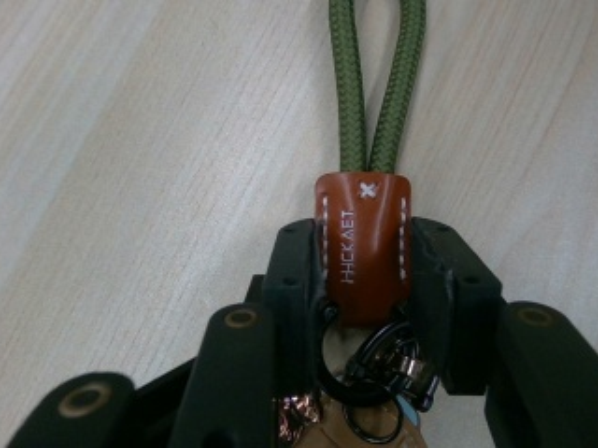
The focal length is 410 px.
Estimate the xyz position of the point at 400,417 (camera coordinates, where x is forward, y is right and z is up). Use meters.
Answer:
(0.083, 0.021, -0.041)

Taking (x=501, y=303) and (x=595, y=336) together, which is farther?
(x=595, y=336)

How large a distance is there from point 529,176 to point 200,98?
0.315 ft

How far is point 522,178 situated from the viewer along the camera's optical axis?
10.9 centimetres

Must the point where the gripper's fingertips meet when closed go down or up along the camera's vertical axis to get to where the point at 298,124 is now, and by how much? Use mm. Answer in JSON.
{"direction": "up", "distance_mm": 36}

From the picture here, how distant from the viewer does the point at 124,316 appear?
116 millimetres

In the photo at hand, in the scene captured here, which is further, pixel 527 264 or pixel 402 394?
pixel 527 264

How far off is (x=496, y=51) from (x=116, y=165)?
0.11 meters

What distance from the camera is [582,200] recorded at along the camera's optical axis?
0.11 m

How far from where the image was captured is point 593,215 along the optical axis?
4.18 inches

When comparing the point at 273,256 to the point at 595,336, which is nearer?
the point at 273,256

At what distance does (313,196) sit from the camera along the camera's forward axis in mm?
114

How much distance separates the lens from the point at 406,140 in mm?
113

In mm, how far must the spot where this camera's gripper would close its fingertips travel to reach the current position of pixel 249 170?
40

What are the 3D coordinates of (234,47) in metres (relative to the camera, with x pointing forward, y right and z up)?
(0.119, -0.018, 0.051)

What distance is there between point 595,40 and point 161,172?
0.13 meters

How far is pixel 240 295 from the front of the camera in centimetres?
11.4

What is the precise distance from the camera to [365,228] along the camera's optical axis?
89 millimetres

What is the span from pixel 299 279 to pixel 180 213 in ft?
0.19

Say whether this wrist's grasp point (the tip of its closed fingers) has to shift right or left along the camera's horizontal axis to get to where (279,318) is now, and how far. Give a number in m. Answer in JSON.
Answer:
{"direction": "left", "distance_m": 0.022}

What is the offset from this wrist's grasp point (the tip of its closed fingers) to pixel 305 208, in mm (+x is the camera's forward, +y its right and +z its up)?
(2, -17, 12)

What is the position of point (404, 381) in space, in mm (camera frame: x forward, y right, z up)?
(84, 22, -33)

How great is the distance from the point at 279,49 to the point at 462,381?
0.10 meters

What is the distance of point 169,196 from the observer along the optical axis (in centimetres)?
11.8

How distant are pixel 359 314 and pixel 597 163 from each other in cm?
8.2
